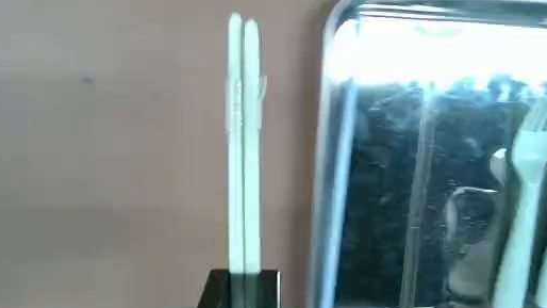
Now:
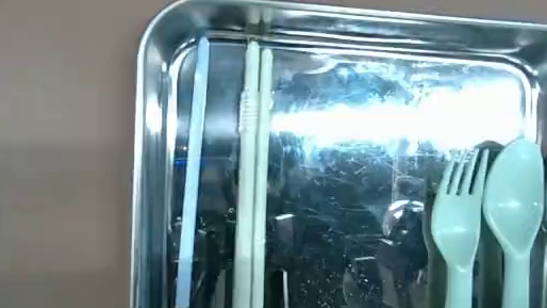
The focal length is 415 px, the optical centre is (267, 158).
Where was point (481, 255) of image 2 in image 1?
[546, 174]
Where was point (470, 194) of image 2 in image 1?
[544, 131]
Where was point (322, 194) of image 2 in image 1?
[435, 130]
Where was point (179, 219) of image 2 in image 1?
[336, 146]
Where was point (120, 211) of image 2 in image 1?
[291, 140]
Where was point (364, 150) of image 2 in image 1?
[470, 98]
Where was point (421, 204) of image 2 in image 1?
[505, 137]
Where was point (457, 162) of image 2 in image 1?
[537, 108]
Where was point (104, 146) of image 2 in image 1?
[281, 94]
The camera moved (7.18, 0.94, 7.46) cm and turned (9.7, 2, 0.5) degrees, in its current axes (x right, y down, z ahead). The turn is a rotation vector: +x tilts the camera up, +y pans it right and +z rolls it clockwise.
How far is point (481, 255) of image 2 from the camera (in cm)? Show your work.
In image 1: (546, 174)
Lens distortion: small
With the camera's turn undone = (546, 174) rotated by (-9.7, -2, -0.5) degrees = (531, 242)
Shift in x = 531 − 481 = 50 px
Pixels from centre = 531 − 267 = 264 px
Depth = (focal length × move right − pixels from centre × move ahead) / shift = (415 × 7.18 − 264 × 7.46) / 50 = (2979.7 − 1969.44) / 50 = 1010.26 / 50 = 20.2 cm
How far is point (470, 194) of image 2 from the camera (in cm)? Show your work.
In image 1: (544, 131)
Lens distortion: small
With the camera's turn undone = (544, 131) rotated by (-9.7, -2, -0.5) degrees = (524, 199)
Shift in x = 524 − 470 = 54 px
Pixels from centre = 524 − 267 = 257 px
Depth = (focal length × move right − pixels from centre × move ahead) / shift = (415 × 7.18 − 257 × 7.46) / 54 = (2979.7 − 1917.22) / 54 = 1062.48 / 54 = 19.7 cm
